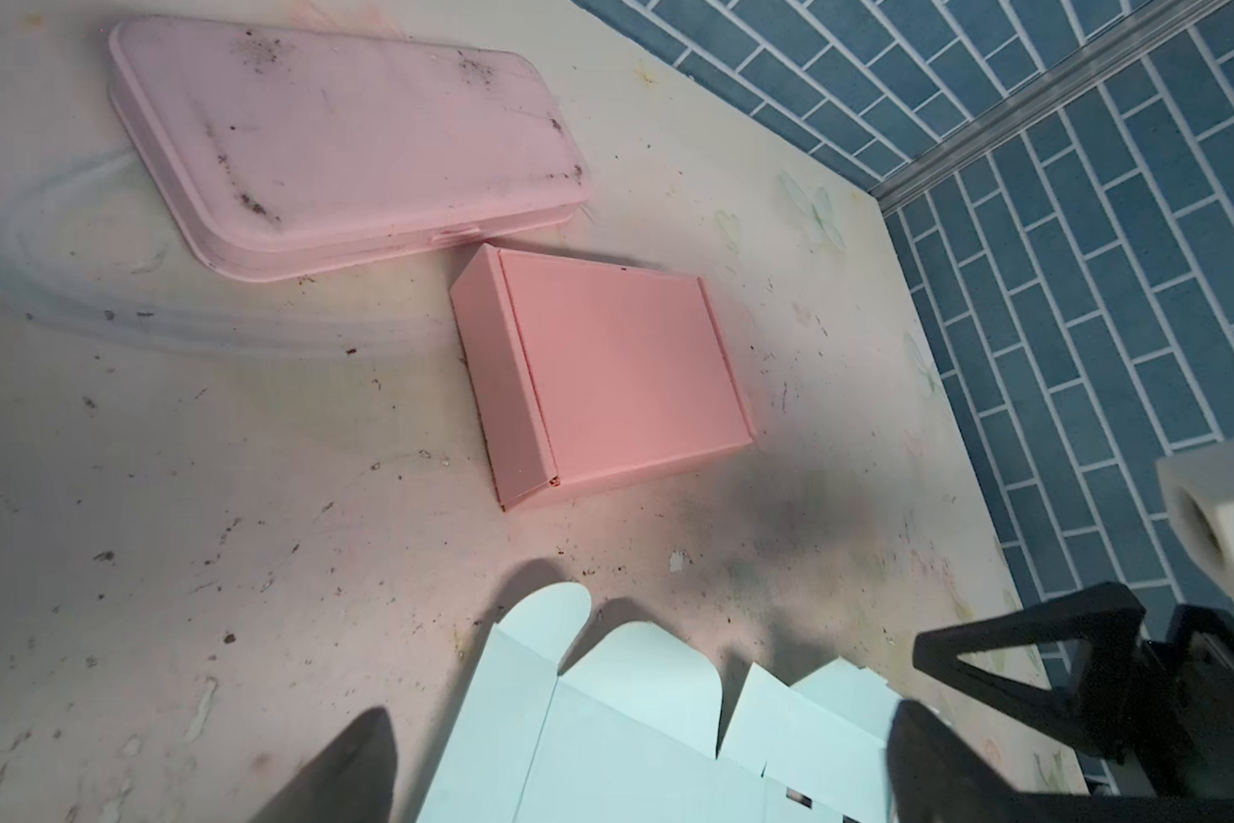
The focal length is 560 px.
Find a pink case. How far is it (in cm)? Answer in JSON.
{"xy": [331, 150], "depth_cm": 22.8}
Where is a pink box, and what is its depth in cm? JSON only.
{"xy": [601, 370], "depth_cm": 26.8}
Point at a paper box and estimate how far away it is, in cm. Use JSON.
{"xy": [578, 770], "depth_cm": 24.2}
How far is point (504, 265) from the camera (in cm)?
25.1
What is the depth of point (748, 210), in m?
0.524
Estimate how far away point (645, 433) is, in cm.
27.5
